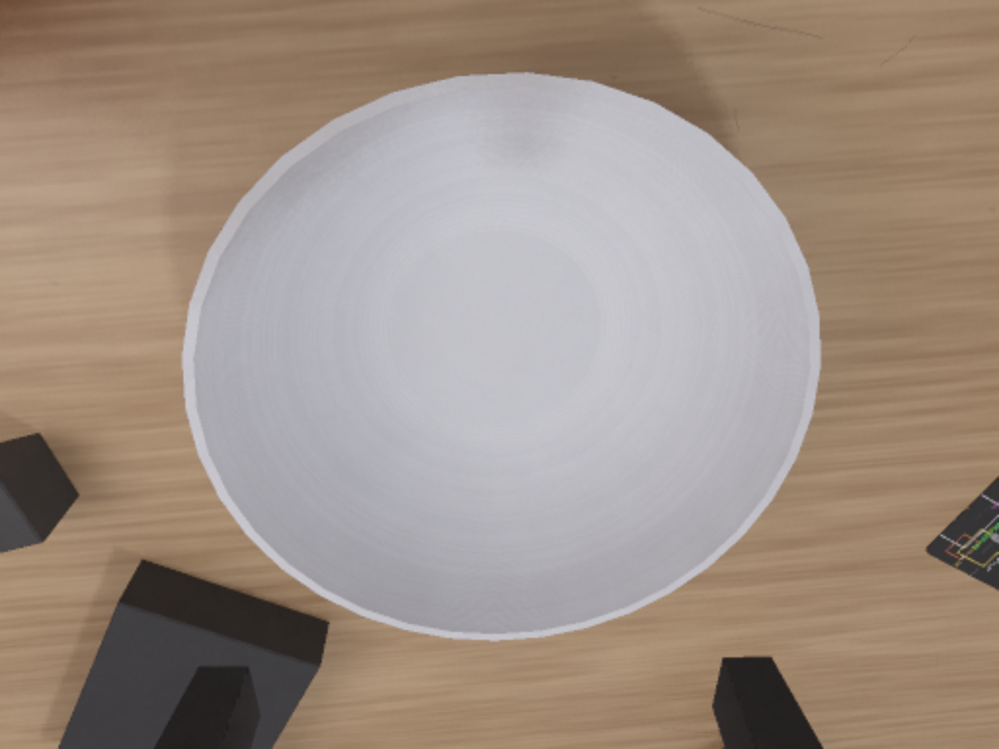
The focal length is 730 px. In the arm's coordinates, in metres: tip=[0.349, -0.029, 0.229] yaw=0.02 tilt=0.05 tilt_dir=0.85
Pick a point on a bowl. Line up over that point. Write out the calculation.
Bowl: at (502, 355)
Spot straight below the gripper: (470, 334)
Error right in the image ≈ 0.012 m
Error up in the image ≈ -0.008 m
Image right, in the arm's axes = (cos(yaw), sin(yaw)) = (cos(0.02), sin(0.02)) = (1.000, 0.020)
Image up, in the arm's axes = (-sin(yaw), cos(yaw)) = (-0.020, 1.000)
Move = error right · image right + error up · image up = 0.012 · (1.000, 0.020) + (-0.008) · (-0.020, 1.000) = (0.012, -0.008) m
Goal = tip + move = (0.349, -0.029) + (0.012, -0.008) = (0.361, -0.037) m
Length of the move = √(0.012² + (-0.008)²) = 0.014 m
Lined up before moving (within 0.02 m)? 0.014 < 0.02, so yes
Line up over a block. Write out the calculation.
Block: at (32, 492)
Spot straight below the gripper: (470, 334)
Error right in the image ≈ -0.160 m
Error up in the image ≈ -0.051 m
Image right, in the arm's axes = (cos(yaw), sin(yaw)) = (cos(0.02), sin(0.02)) = (1.000, 0.020)
Image up, in the arm's axes = (-sin(yaw), cos(yaw)) = (-0.020, 1.000)
Move = error right · image right + error up · image up = -0.160 · (1.000, 0.020) + (-0.051) · (-0.020, 1.000) = (-0.159, -0.054) m
Goal = tip + move = (0.349, -0.029) + (-0.159, -0.054) = (0.190, -0.083) m
Length of the move = √((-0.159)² + (-0.054)²) = 0.168 m
Lined up before moving (within 0.02 m)? 0.168 ≥ 0.02, so no
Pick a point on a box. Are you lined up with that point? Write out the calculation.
Box: at (182, 638)
Spot straight below the gripper: (470, 334)
Error right in the image ≈ -0.117 m
Error up in the image ≈ -0.121 m
Image right, in the arm's axes = (cos(yaw), sin(yaw)) = (cos(0.02), sin(0.02)) = (1.000, 0.020)
Image up, in the arm's axes = (-sin(yaw), cos(yaw)) = (-0.020, 1.000)
Move = error right · image right + error up · image up = -0.117 · (1.000, 0.020) + (-0.121) · (-0.020, 1.000) = (-0.115, -0.123) m
Goal = tip + move = (0.349, -0.029) + (-0.115, -0.123) = (0.234, -0.152) m
Length of the move = √((-0.115)² + (-0.123)²) = 0.168 m
Lined up (within 0.02 m)? 0.168 ≥ 0.02, so no
